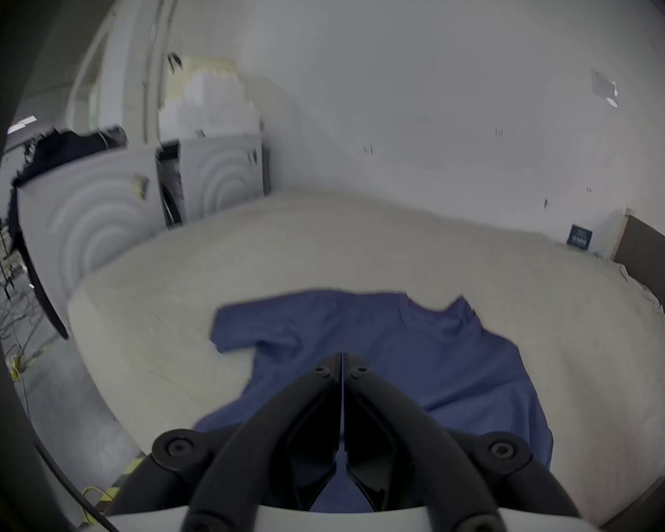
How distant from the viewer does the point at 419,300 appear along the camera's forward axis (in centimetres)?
44.9

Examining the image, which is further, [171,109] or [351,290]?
[171,109]

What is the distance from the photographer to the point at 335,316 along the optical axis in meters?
0.408

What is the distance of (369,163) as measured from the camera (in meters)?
1.118

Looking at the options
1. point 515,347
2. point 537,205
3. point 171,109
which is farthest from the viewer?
point 537,205

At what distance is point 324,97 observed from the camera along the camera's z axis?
102.6cm

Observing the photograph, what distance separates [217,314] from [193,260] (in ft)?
0.800

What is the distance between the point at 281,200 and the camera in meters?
1.003

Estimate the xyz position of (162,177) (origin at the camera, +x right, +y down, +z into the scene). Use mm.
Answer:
(-751, -375, 784)

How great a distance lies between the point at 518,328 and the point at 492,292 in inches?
4.88

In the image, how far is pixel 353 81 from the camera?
3.052 feet

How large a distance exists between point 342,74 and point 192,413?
140.4 cm

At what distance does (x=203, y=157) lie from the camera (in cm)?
83.2

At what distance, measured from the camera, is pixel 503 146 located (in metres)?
0.795

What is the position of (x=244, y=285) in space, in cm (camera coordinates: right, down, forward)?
(-18.9, 4.2, 47.1)

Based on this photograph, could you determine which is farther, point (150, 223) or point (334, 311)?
point (150, 223)

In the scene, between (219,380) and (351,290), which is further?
(351,290)

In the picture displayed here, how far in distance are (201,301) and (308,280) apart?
230 millimetres

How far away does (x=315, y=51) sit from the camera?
900 millimetres

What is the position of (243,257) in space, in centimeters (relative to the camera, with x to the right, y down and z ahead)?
(-23.1, -2.1, 56.9)

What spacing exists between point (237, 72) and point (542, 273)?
1978 mm

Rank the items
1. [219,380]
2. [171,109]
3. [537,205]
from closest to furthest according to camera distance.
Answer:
[219,380] → [171,109] → [537,205]

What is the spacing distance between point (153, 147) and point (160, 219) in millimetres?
291
